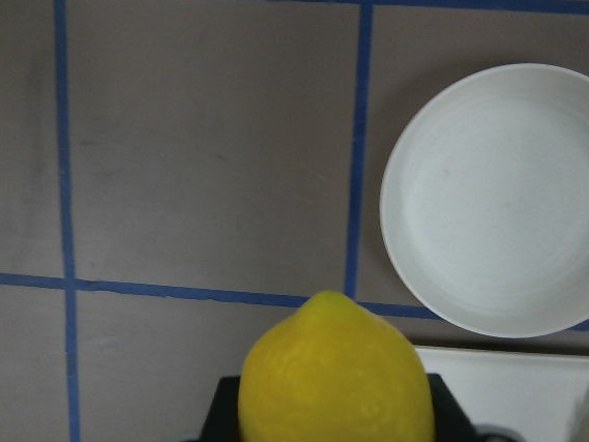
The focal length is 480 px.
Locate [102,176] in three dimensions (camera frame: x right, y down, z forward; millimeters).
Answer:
(-156, -36, 393)

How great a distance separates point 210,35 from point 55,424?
1.205 feet

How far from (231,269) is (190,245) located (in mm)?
39

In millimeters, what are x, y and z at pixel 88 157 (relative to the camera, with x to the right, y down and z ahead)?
(-167, -51, 391)

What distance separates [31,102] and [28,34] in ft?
0.17

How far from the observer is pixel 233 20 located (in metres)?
0.37

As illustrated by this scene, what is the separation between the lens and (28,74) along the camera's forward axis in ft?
1.26

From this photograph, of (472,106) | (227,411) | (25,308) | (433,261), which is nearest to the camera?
(227,411)

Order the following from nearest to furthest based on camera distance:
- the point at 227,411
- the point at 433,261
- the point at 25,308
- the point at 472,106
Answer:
the point at 227,411 < the point at 472,106 < the point at 433,261 < the point at 25,308

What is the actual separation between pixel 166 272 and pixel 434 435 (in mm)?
308

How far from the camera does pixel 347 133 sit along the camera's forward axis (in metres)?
0.37

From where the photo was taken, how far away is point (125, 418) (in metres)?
0.43

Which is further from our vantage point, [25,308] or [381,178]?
[25,308]

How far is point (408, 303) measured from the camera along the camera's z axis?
1.285 feet

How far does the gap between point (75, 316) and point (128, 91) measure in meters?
0.20

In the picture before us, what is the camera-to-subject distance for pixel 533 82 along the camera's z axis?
13.47 inches

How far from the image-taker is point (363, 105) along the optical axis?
36.9 cm

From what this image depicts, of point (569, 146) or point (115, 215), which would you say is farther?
point (115, 215)

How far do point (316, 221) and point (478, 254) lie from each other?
13.0 centimetres

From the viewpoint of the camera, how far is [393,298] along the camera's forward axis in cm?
39.2

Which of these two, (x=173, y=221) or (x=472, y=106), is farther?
(x=173, y=221)

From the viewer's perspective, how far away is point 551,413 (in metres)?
0.40

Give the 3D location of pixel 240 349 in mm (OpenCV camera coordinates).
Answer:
(-46, 109, 408)
